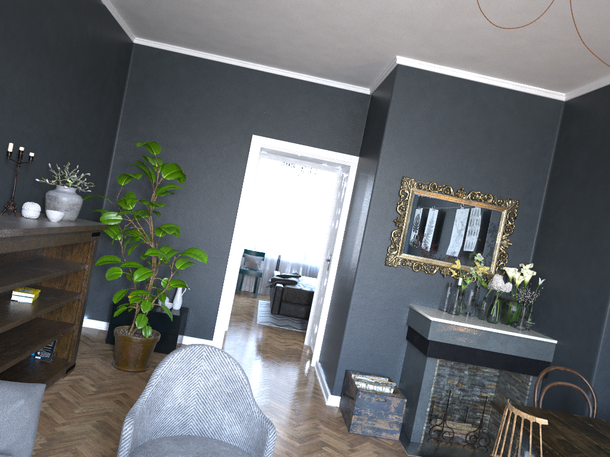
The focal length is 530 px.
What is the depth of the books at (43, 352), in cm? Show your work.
Endpoints: (31, 356), (56, 341)
Real size ≈ 21.9 cm
Size in pixels = sqrt((56 - 31)^2 + (356 - 341)^2) = 29 px
Depth = focal length * real size / size in pixels = 530 * 21.9 / 29 = 400.2 cm
